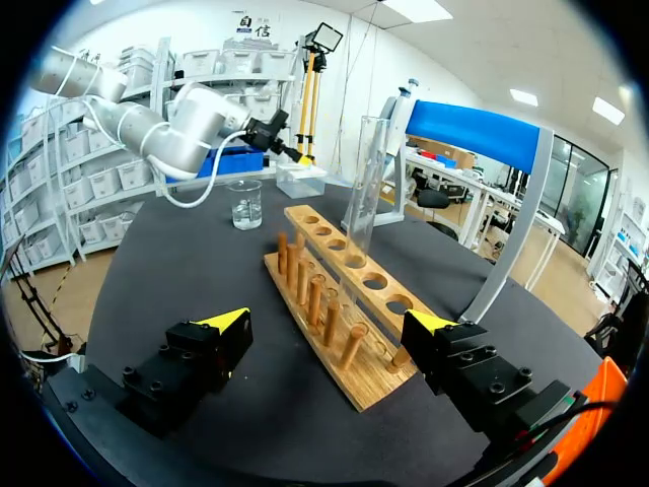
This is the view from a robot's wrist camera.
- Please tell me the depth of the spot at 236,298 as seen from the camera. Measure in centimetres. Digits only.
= 24.5
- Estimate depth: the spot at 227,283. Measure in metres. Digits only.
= 0.265
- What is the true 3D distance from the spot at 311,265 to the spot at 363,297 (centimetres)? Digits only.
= 14.7
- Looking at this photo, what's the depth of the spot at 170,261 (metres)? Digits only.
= 0.284
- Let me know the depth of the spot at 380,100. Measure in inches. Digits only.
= 99.3
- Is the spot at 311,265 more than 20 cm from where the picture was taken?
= Yes.
